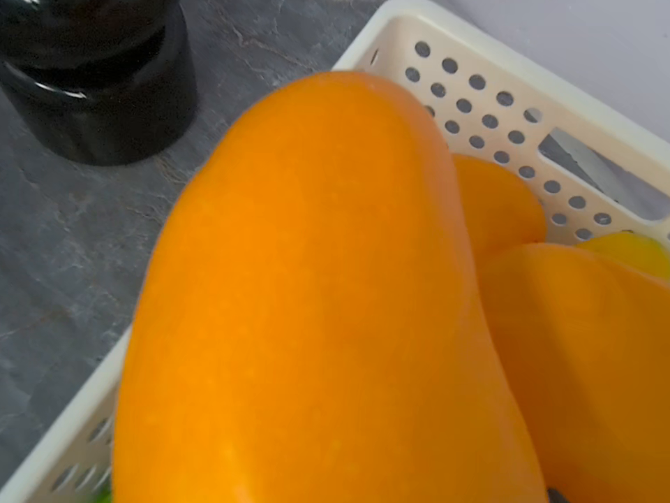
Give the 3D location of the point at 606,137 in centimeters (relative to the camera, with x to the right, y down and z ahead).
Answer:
(11.4, -4.5, 19.5)

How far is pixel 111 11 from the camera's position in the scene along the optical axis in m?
0.18

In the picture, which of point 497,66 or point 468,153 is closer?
point 497,66

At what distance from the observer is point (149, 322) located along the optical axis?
6.9 cm

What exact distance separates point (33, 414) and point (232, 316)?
7.58 inches

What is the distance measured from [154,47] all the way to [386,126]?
184 mm

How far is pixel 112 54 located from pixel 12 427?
15.2 cm

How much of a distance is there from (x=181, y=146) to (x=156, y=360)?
8.57 inches

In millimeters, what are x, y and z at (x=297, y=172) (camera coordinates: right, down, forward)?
(-5, -11, 68)

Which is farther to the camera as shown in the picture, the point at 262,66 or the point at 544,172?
the point at 262,66

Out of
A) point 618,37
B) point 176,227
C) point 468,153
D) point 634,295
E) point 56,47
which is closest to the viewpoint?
point 176,227

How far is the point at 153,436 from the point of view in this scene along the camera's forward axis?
0.201 feet

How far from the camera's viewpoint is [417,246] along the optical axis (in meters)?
0.07

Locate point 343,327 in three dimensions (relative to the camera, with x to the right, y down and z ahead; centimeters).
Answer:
(0.1, 0.9, 6.1)

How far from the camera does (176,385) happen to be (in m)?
0.06

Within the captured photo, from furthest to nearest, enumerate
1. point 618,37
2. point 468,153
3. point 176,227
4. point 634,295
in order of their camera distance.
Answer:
1. point 618,37
2. point 468,153
3. point 634,295
4. point 176,227

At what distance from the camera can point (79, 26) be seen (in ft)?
0.58

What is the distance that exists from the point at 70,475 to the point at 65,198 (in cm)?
14.6

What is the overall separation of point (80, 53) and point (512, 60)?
0.582ft

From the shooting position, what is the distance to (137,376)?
66 mm

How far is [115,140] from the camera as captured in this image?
0.773 ft

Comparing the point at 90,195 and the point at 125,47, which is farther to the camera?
the point at 90,195

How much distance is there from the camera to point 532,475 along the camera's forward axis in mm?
70
